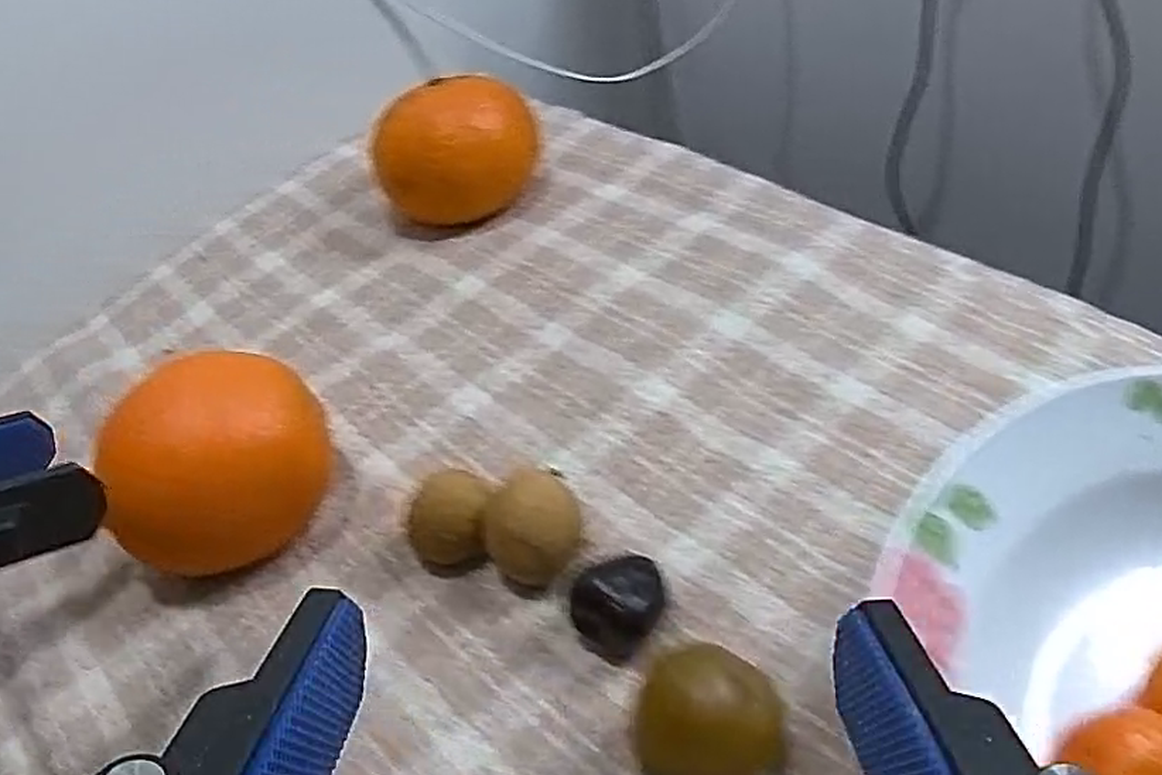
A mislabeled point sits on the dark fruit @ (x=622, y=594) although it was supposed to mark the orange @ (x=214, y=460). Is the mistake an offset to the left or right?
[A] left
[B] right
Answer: B
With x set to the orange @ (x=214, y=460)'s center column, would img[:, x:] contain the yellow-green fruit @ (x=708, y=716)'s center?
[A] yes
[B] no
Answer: A
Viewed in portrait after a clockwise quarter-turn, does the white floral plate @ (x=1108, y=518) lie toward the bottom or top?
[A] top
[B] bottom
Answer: B
